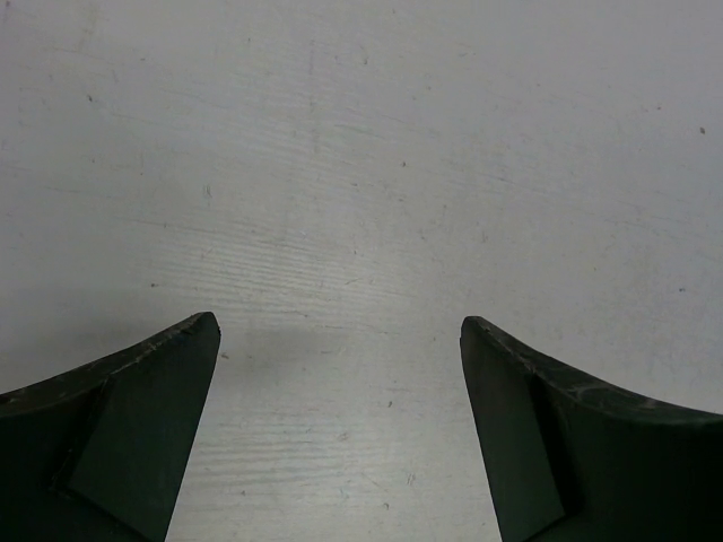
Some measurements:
Operator: Please tell me the depth of pixel (289,294) as seen from the camera.
(A) 4.1 centimetres
(B) 23.0 centimetres
(C) 13.0 centimetres
(D) 7.3 centimetres
Robot: B
Operator: How far is it from pixel (496,472) over to pixel (133,361)?
(A) 9.3 centimetres
(B) 4.6 centimetres
(C) 39.2 centimetres
(D) 19.1 centimetres
Robot: A
Operator: Guess how far pixel (384,373) is from the lens.
(A) 24.8 centimetres
(B) 9.6 centimetres
(C) 39.7 centimetres
(D) 15.5 centimetres
Robot: A
Operator: distance from camera to pixel (20,438)?
(A) 3.3 centimetres
(B) 1.7 centimetres
(C) 6.5 centimetres
(D) 0.8 centimetres
Robot: C
Operator: what depth is pixel (133,361) at
(A) 2.0 centimetres
(B) 10.1 centimetres
(C) 5.9 centimetres
(D) 3.4 centimetres
Robot: B
Operator: Depth check: is pixel (101,94) in front of pixel (522,512) from the camera's point of view?
(A) Yes
(B) No
Robot: B
Operator: Need depth of pixel (496,472) from the camera.
(A) 11.4 centimetres
(B) 19.9 centimetres
Robot: A
